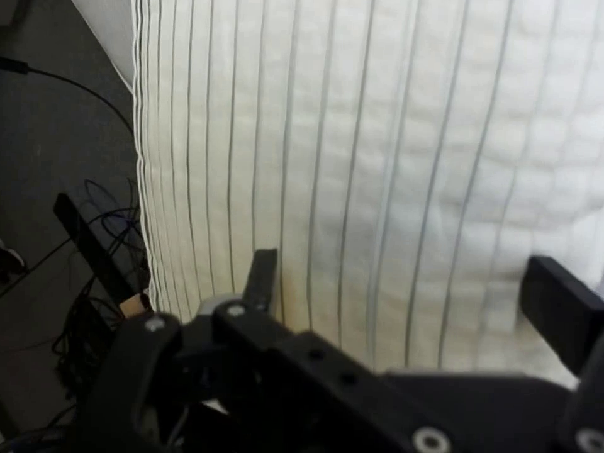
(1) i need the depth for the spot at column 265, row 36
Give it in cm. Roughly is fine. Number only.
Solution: 16
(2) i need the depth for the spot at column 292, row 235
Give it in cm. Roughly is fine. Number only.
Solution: 18
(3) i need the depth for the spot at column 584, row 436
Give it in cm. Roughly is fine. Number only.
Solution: 7
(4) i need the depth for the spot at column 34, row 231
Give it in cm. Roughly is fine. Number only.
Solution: 179
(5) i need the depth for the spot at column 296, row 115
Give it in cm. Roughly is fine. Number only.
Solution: 17
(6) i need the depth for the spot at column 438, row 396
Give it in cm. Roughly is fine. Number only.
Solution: 9
